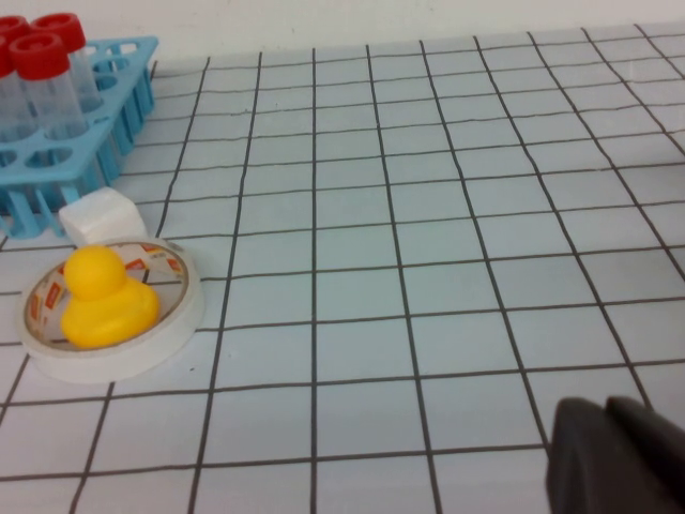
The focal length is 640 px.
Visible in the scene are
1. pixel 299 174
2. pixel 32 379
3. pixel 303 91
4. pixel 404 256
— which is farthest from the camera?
pixel 303 91

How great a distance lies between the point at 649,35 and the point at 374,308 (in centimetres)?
37.7

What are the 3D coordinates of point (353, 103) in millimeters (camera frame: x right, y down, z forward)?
(14, -115, 462)

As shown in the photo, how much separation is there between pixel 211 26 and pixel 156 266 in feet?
0.86

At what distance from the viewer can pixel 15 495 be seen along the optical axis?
0.25 m

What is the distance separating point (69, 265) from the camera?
29.2 centimetres

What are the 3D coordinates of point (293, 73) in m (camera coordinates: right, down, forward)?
(-0.031, -0.148, 0.500)

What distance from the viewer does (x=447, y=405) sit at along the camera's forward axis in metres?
0.27

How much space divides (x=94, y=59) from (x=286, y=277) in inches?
8.43

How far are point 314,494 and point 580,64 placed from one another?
1.288ft

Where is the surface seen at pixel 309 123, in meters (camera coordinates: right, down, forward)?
(-0.016, -0.097, 0.444)

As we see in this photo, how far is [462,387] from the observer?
274mm

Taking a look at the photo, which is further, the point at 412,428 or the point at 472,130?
the point at 472,130

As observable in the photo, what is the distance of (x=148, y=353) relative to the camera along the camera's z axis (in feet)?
0.94

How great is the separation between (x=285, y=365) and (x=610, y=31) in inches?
16.49

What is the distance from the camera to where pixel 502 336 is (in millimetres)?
294

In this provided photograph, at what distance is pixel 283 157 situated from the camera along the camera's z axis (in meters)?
0.41

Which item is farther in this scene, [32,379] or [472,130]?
[472,130]

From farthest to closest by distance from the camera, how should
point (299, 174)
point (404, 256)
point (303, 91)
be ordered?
point (303, 91)
point (299, 174)
point (404, 256)

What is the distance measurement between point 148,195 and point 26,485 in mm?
188

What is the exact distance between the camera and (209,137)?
0.44 metres

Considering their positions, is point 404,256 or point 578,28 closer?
point 404,256

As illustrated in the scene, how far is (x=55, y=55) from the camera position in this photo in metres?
0.32
